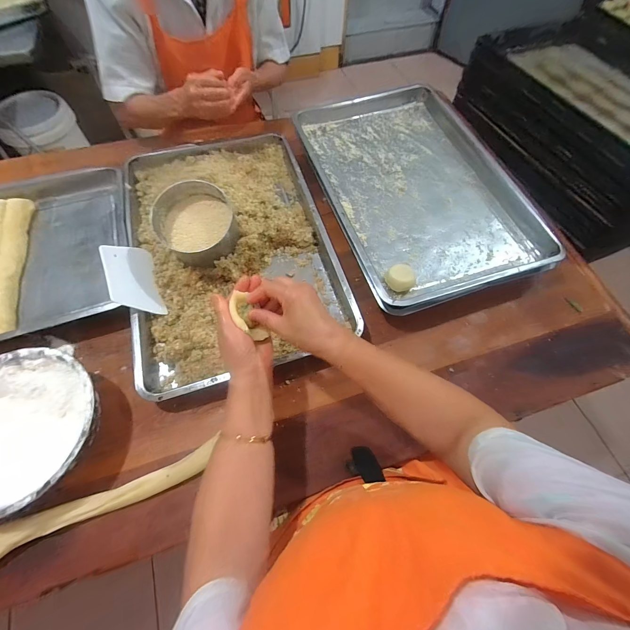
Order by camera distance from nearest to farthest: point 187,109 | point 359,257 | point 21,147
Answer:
point 359,257 < point 187,109 < point 21,147

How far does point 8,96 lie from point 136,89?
3.644 feet

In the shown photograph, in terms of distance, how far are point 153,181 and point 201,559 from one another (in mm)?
740

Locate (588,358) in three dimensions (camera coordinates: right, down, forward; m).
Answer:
(0.512, 0.081, 0.551)

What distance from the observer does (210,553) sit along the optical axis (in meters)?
0.30

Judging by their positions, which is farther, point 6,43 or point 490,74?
point 6,43

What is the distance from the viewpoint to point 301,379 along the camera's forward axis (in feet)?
1.74

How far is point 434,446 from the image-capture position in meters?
0.36

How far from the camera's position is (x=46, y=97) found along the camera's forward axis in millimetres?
1324

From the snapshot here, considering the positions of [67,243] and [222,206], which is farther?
[67,243]

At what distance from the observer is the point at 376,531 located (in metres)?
0.22

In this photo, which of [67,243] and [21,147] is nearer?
[67,243]

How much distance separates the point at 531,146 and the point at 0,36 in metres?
1.82

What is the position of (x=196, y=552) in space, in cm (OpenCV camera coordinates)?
(-12.3, 24.4, 30.4)

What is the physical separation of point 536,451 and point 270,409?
284 mm

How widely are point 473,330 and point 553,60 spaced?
87.6cm

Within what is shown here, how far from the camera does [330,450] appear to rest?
1.605 feet

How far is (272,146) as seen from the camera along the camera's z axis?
0.76 meters

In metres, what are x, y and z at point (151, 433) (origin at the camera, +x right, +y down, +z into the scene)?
(-0.270, 0.197, 0.488)

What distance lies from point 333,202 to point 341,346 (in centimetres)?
37.3

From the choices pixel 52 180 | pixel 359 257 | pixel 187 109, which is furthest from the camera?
pixel 52 180

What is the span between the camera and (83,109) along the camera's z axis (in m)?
1.42

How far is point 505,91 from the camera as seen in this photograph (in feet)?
2.54
